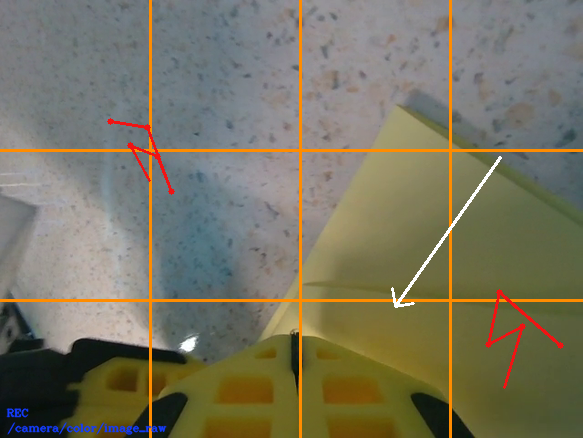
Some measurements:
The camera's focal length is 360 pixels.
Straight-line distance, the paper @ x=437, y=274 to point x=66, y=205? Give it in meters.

0.260

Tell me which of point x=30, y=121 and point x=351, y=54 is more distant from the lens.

point x=30, y=121

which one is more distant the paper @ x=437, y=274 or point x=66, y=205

point x=66, y=205

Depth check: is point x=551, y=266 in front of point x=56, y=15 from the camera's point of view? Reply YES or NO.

YES

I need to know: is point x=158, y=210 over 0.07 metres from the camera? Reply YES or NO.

YES

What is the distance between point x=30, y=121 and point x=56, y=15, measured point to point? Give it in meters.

0.106

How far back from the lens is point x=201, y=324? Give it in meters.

0.154

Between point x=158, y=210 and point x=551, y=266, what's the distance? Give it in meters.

0.149

